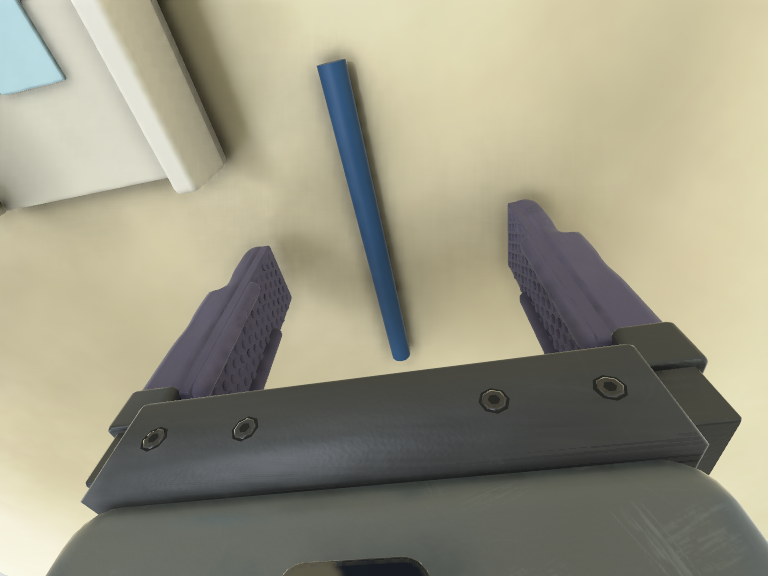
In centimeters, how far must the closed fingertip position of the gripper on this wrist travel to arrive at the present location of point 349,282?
3.6

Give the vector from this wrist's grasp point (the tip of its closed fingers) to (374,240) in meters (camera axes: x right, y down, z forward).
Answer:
(-0.007, -0.006, 0.003)

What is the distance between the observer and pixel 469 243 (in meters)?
0.167

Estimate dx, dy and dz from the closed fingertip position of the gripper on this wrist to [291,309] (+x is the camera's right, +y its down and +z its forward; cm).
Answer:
(-5.1, 2.5, 3.8)

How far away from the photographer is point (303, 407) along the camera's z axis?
66 mm

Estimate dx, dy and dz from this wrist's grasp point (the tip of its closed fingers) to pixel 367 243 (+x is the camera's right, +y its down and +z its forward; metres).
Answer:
(-0.010, -0.005, 0.004)

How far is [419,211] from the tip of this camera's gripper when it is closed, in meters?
0.023

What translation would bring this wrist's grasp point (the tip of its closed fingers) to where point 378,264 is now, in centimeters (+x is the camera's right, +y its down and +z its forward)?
(-0.5, 0.4, 1.0)

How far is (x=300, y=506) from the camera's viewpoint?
0.052 meters

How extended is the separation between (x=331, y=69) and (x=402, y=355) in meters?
0.134

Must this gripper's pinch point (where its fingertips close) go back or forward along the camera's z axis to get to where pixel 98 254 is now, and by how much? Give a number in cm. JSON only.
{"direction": "forward", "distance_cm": 2.0}

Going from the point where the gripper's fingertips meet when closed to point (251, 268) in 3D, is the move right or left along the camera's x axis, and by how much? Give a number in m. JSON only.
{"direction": "left", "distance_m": 0.052}

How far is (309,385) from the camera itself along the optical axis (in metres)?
0.070

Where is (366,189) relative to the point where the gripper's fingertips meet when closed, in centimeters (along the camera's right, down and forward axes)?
(-0.9, -2.4, -1.0)

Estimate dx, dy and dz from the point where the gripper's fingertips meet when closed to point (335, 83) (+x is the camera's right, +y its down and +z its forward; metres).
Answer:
(-0.019, -0.054, -0.031)

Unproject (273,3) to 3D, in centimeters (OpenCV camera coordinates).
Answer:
(-3.5, -9.1, 11.7)

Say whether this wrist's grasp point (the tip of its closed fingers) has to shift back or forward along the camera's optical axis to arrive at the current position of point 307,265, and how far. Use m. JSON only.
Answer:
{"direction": "forward", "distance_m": 0.022}

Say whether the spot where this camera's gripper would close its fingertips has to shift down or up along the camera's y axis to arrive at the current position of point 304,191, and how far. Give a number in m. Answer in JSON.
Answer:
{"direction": "up", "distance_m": 0.026}
